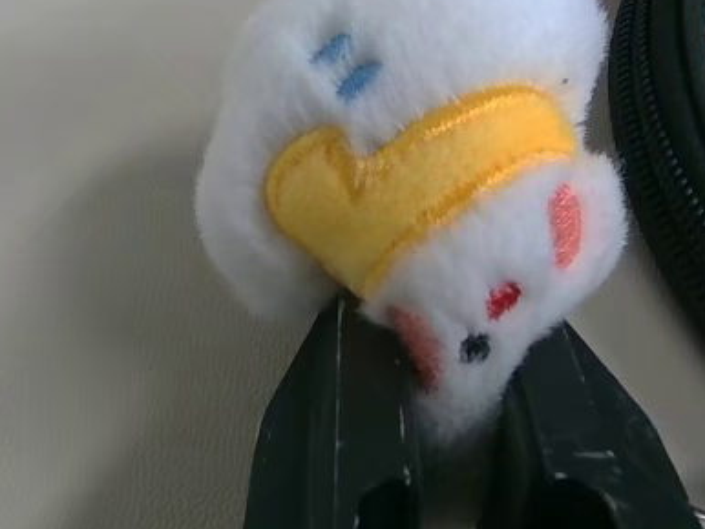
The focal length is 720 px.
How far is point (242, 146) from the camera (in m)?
0.075
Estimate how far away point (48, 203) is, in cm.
11.5
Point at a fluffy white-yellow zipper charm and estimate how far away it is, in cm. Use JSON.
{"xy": [411, 197], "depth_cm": 6.7}
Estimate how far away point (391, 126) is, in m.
0.068
